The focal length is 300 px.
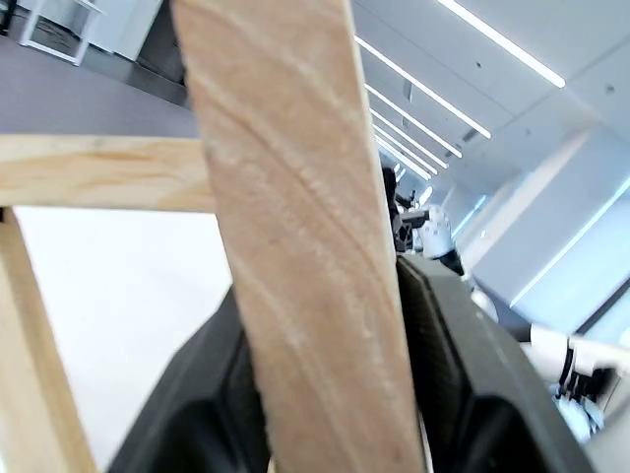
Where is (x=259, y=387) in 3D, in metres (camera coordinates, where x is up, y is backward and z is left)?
(-0.027, -0.059, 0.015)

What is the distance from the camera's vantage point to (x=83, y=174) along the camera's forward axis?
0.096 meters

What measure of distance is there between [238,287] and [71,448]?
13.2cm

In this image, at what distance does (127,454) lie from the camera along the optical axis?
4.8 centimetres

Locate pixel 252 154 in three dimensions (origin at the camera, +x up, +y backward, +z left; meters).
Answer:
(0.020, -0.060, 0.016)

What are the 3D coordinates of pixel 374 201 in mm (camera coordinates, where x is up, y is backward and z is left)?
(10, -60, -8)

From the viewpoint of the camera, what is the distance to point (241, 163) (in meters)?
0.060

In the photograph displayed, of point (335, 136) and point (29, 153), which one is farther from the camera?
point (29, 153)

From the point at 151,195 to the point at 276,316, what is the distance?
6.6cm

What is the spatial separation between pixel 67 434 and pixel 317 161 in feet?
0.509

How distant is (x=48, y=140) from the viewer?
0.098 metres

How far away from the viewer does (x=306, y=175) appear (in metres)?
0.060

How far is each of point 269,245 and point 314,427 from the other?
37mm

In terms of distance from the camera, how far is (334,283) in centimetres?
5.9

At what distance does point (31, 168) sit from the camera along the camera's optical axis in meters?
0.096

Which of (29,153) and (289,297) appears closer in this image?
(289,297)

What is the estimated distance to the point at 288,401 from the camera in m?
0.059

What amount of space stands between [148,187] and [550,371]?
0.482 metres

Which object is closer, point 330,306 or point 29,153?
point 330,306

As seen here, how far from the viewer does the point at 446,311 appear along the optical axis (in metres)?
0.061
